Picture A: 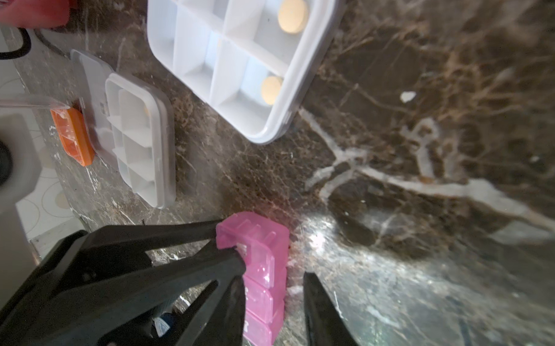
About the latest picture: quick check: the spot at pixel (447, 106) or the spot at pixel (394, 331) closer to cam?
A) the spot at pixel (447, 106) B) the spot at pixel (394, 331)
A
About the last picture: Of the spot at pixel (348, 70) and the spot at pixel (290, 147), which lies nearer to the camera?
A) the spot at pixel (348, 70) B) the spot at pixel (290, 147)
A
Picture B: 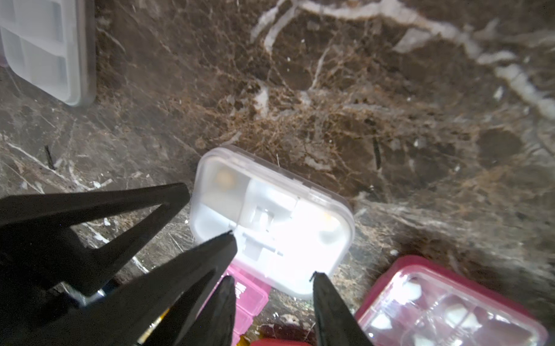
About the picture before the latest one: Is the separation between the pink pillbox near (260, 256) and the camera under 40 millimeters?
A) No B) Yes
A
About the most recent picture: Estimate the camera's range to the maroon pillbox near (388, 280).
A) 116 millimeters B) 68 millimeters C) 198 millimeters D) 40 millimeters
A
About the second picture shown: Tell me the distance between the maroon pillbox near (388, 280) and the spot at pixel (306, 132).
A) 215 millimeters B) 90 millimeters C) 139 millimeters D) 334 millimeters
B
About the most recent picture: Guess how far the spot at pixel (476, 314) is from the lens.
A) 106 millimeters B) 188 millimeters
A
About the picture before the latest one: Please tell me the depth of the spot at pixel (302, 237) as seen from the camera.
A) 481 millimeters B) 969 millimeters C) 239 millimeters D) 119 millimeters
D
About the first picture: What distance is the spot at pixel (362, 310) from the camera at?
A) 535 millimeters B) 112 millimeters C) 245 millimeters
B
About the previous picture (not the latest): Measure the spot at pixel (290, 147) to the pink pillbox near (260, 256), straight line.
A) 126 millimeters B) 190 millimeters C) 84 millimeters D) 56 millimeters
D
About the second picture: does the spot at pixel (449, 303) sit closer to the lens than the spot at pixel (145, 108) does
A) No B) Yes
B
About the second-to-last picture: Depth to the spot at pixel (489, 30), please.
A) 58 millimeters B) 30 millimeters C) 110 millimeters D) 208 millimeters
A
